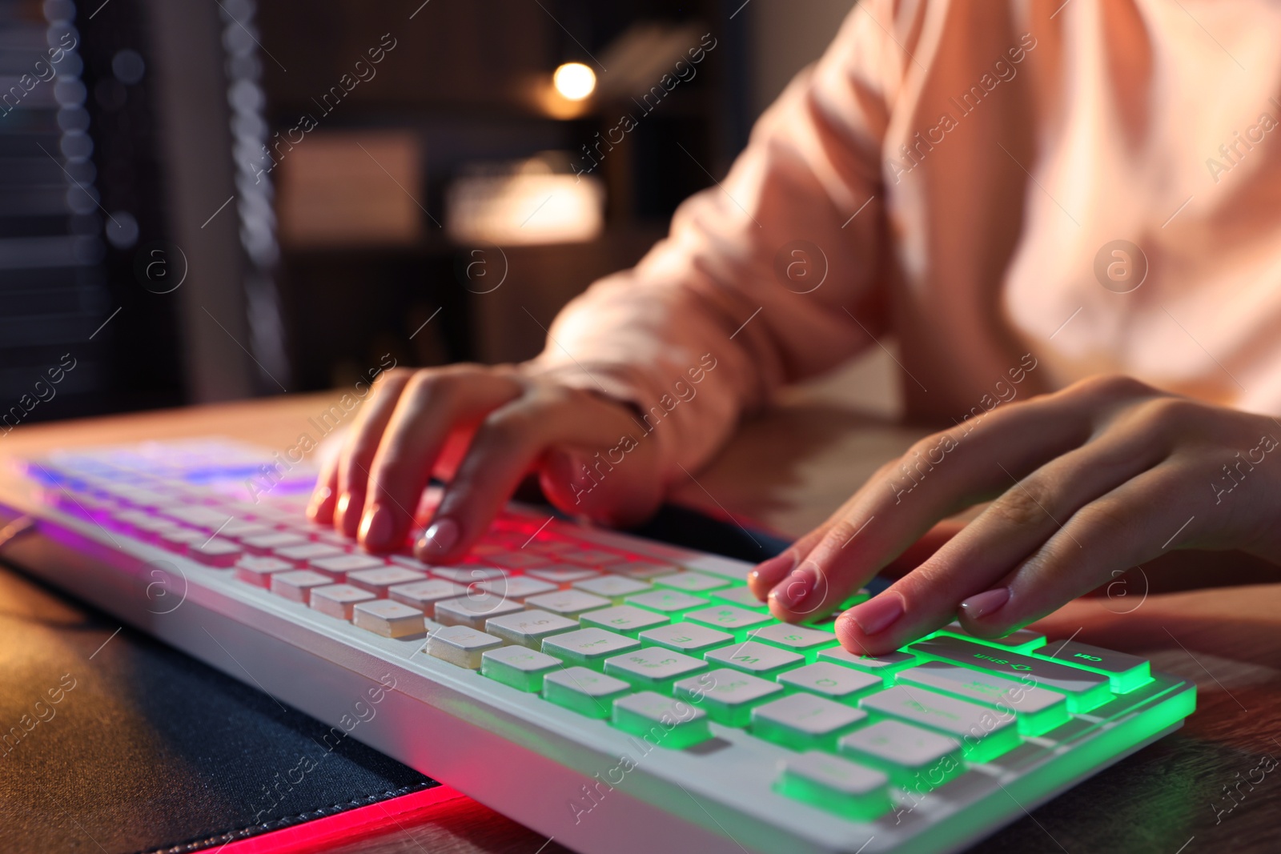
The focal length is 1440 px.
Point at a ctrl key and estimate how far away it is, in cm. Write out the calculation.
Position in the image: (836, 785)
Edges: (783, 771), (889, 800)
Size in pixels = sqrt((889 - 783)^2 + (800 - 771)^2) = 110 px
Actual size: about 1.6 cm
Distance from the camera = focal length * actual size / size in pixels = 1440 * 1.6 / 110 = 20.9 cm
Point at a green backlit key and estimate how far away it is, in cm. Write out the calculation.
Position in the image: (993, 694)
Edges: (900, 671), (1070, 716)
Size in pixels = sqrt((1070 - 900)^2 + (716 - 671)^2) = 176 px
Actual size: about 3.0 cm
Distance from the camera = focal length * actual size / size in pixels = 1440 * 3.0 / 176 = 24.5 cm
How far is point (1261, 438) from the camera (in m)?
0.310
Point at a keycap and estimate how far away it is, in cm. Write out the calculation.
Position in the image: (1018, 663)
Edges: (911, 646), (1111, 694)
Size in pixels = sqrt((1111 - 911)^2 + (694 - 646)^2) = 206 px
Actual size: about 3.7 cm
Distance from the camera = focal length * actual size / size in pixels = 1440 * 3.7 / 206 = 25.9 cm
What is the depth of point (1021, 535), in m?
0.294
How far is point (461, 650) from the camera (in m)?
0.272
